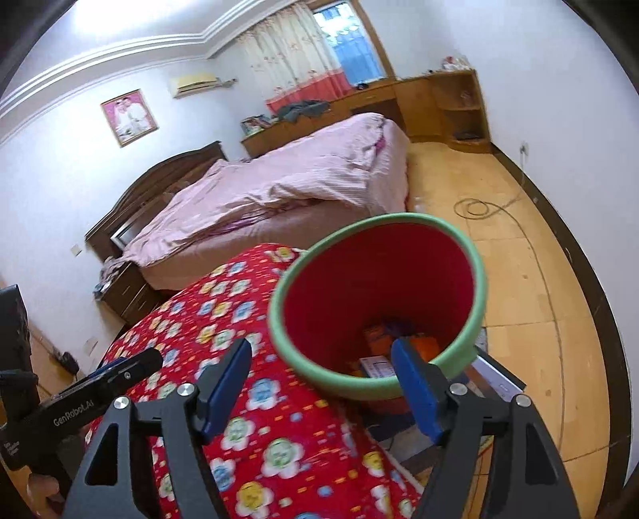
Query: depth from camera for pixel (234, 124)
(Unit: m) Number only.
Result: 3.04
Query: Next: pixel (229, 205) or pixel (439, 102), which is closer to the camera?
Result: pixel (229, 205)
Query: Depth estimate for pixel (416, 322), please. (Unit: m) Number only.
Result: 0.42
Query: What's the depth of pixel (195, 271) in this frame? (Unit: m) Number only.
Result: 1.27
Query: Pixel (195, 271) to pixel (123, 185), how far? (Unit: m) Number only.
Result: 1.57
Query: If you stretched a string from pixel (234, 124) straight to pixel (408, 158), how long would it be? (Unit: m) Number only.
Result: 2.64
